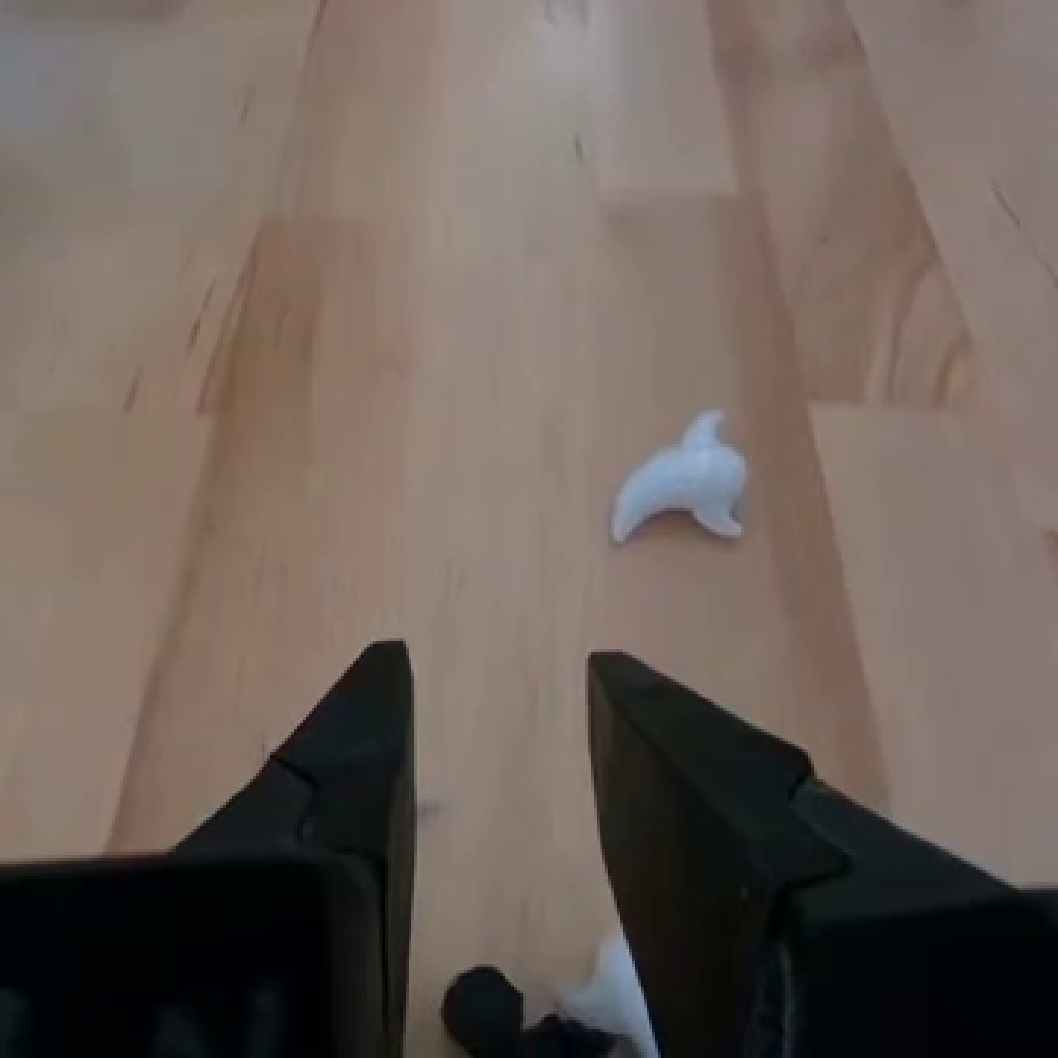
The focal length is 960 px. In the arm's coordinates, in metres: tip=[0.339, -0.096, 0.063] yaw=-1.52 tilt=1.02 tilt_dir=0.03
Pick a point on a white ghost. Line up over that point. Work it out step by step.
White ghost: pixel (686, 483)
Going straight down, the gripper lands at: (510, 893)
Gap right in the picture ≈ 0.038 m
Gap up in the picture ≈ 0.082 m
Picture right, in the arm's axes = (cos(yaw), sin(yaw)) = (cos(-1.52), sin(-1.52)) = (0.051, -0.999)
Picture up, in the arm's axes = (-sin(yaw), cos(yaw)) = (0.999, 0.051)
Move = gap right * picture right + gap up * picture up = 0.038 * (0.051, -0.999) + 0.082 * (0.999, 0.051) = (0.084, -0.034) m
New position = tip + move = (0.339, -0.096) + (0.084, -0.034) = (0.423, -0.130) m
Length of the move = sqrt(0.084^2 + (-0.034)^2) = 0.091 m
Lined up before the move (within 0.02 m)? 0.091 >= 0.02, so no
